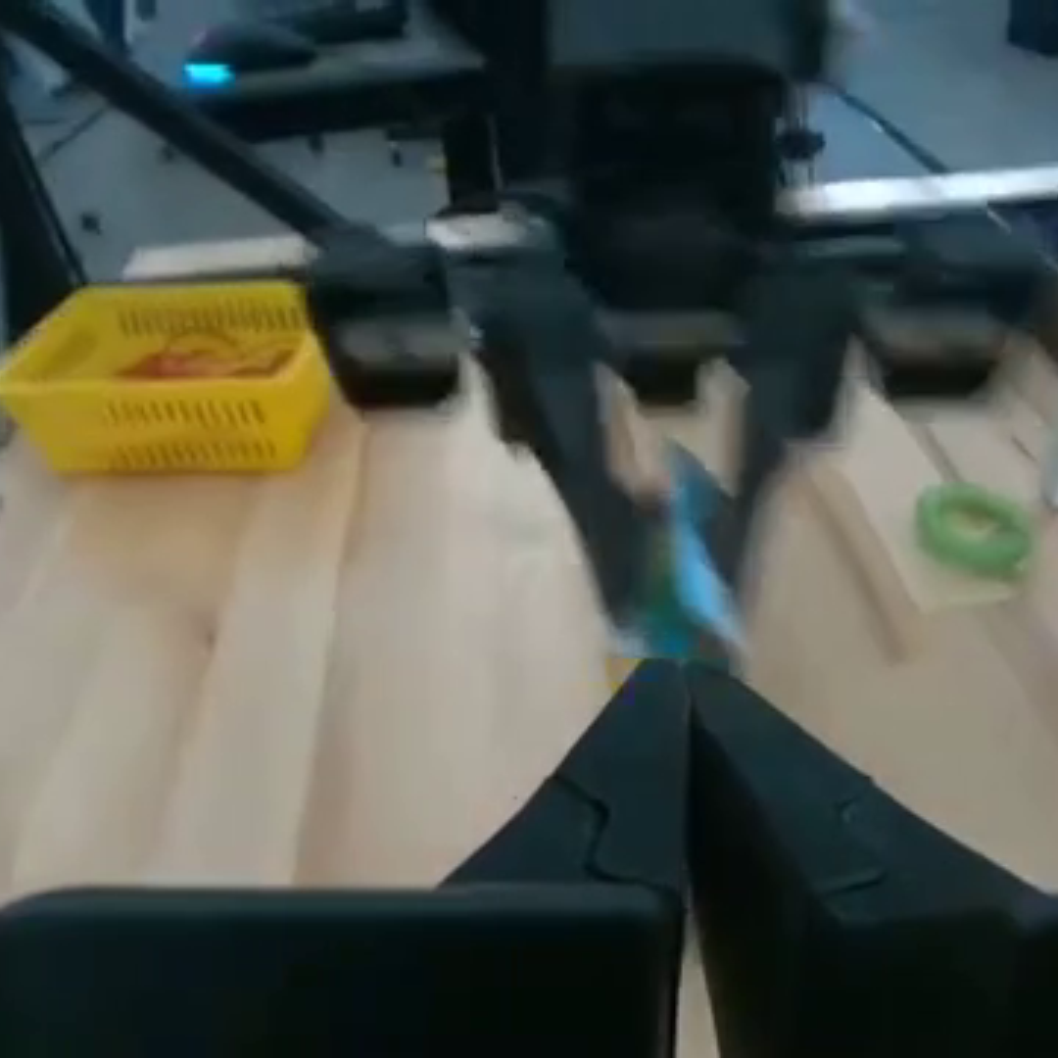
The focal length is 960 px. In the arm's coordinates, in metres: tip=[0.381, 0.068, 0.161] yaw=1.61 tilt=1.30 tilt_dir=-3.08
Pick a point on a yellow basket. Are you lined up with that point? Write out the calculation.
Yellow basket: pixel (216, 392)
Where the gripper would land, going straight down: below the image
Error right in the image ≈ -0.197 m
Error up in the image ≈ 0.314 m
Image right, in the arm's axes = (cos(yaw), sin(yaw)) = (cos(1.61), sin(1.61)) = (-0.039, 0.999)
Image up, in the arm's axes = (-sin(yaw), cos(yaw)) = (-0.999, -0.039)
Move = error right · image right + error up · image up = -0.197 · (-0.039, 0.999) + 0.314 · (-0.999, -0.039) = (-0.306, -0.209) m
New position = tip + move = (0.381, 0.068) + (-0.306, -0.209) = (0.075, -0.141) m
Distance to move = √((-0.306)² + (-0.209)²) = 0.371 m
Lined up (within 0.02 m)? 0.371 ≥ 0.02, so no
